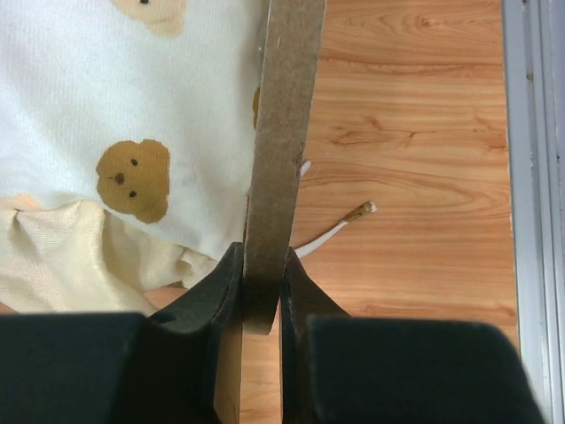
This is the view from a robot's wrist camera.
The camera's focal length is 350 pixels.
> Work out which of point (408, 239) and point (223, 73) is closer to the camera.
point (223, 73)
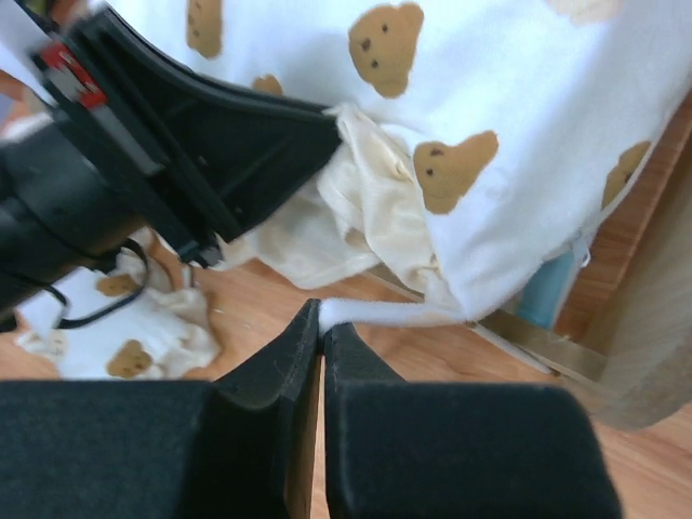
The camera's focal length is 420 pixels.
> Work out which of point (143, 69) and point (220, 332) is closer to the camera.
point (143, 69)
